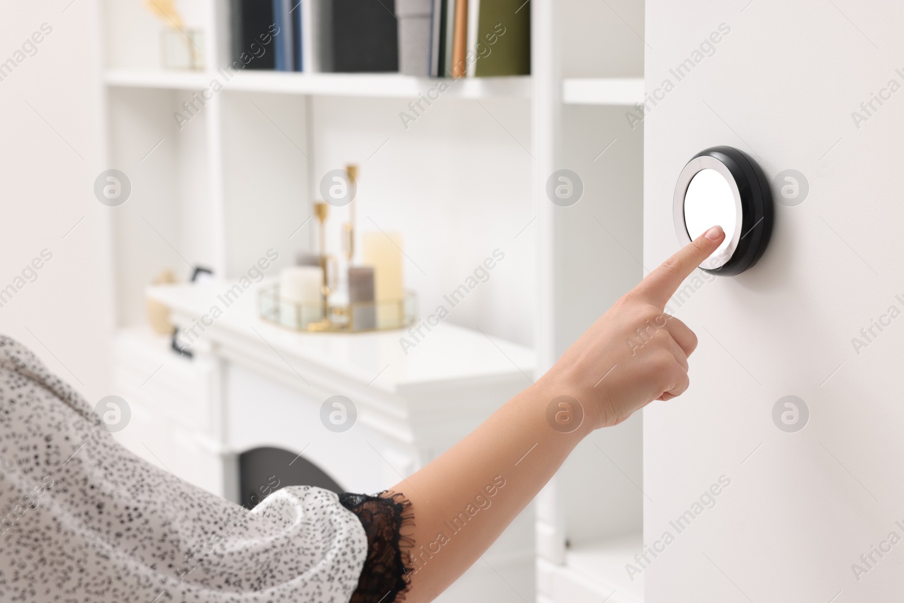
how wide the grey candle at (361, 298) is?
0.05 metres.
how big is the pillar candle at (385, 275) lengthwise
0.19 metres.
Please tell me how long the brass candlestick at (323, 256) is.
0.25 metres.
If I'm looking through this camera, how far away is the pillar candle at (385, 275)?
2.71 metres.
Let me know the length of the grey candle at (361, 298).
0.12 metres.
